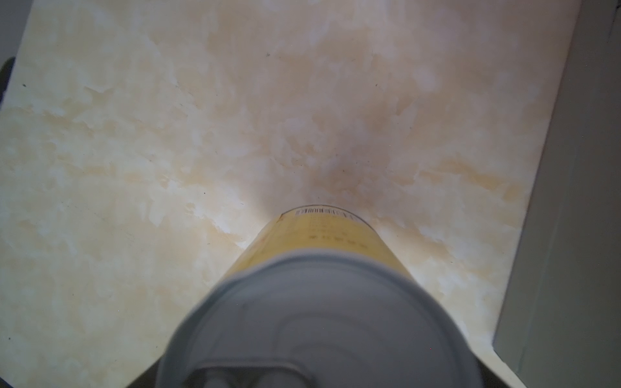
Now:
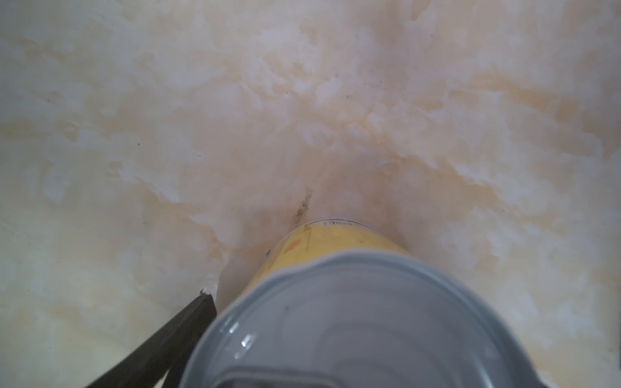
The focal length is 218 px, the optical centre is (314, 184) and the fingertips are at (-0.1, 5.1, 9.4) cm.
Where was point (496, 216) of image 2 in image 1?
[446, 265]
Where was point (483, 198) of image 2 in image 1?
[436, 251]
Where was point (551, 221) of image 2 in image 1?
[488, 273]
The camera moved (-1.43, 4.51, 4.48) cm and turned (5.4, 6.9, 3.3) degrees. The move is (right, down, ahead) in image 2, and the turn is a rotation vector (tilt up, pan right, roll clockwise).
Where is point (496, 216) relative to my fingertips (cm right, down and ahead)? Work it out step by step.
In image 1: (446, 265)
Lens distortion: small
With the camera's turn undone = (446, 265) rotated by (-5.4, -6.9, -3.3) degrees = (421, 276)
Parallax in x = 421 - 496 = -75 px
Pixels from centre = 421 - 314 = 107 px
Depth = (focal length * move right - pixels from centre * move ahead) / parallax = (218 * (-1.43) - 107 * 4.48) / (-75) = (-311.74 - 479.36) / (-75) = -791.1 / (-75) = 10.5 cm
Right of the camera = (x - centre x) * depth / focal length = (496 - 314) * 10.5 / 218 = 8.8 cm
Down from the camera = (y - centre y) * depth / focal length = (216 - 184) * 10.5 / 218 = 1.5 cm
From the fingertips = (right, down, depth) - fingertips = (8.8, 1.5, 10.5) - (-0.1, 5.1, 9.4) = (8.9, -3.6, 1.1) cm
Between the fingers? no
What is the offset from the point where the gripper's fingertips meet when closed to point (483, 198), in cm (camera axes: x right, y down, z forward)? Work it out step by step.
In image 1: (436, 251)
Lens distortion: small
With the camera's turn undone = (436, 251) rotated by (-5.4, -6.9, -3.3) degrees = (411, 263)
Parallax in x = 411 - 483 = -72 px
Pixels from centre = 411 - 314 = 97 px
Depth = (focal length * move right - pixels from centre * move ahead) / parallax = (218 * (-1.43) - 97 * 4.48) / (-72) = (-311.74 - 434.56) / (-72) = -746.3 / (-72) = 10.4 cm
Right of the camera = (x - centre x) * depth / focal length = (483 - 314) * 10.4 / 218 = 8.1 cm
Down from the camera = (y - centre y) * depth / focal length = (198 - 184) * 10.4 / 218 = 0.7 cm
From the fingertips = (right, down, depth) - fingertips = (8.1, 0.7, 10.4) - (-0.1, 5.1, 9.4) = (8.2, -4.4, 1.0) cm
Between the fingers? no
